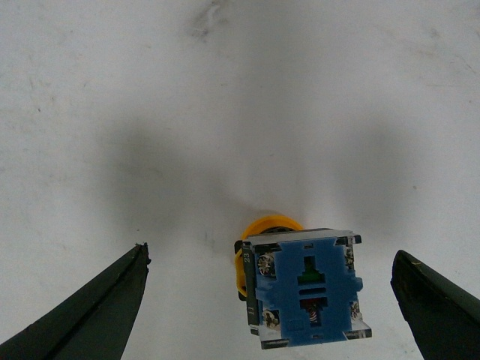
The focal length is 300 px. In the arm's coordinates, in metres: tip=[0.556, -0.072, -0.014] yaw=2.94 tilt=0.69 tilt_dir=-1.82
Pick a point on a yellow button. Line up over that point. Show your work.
Yellow button: at (307, 288)
Where the gripper would land: (266, 247)
Gap right in the picture ~ 0.010 m
Gap up in the picture ~ -0.011 m
Picture right, in the arm's axes = (cos(yaw), sin(yaw)) = (cos(2.94), sin(2.94)) = (-0.980, 0.200)
Picture up, in the arm's axes = (-sin(yaw), cos(yaw)) = (-0.200, -0.980)
Move = gap right * picture right + gap up * picture up = 0.010 * (-0.980, 0.200) + (-0.011) * (-0.200, -0.980) = (-0.008, 0.013) m
Goal = tip + move = (0.556, -0.072) + (-0.008, 0.013) = (0.548, -0.059) m
Distance to move = sqrt((-0.008)**2 + 0.013**2) = 0.015 m
Lined up before moving (within 0.02 m)? 0.015 < 0.02, so yes
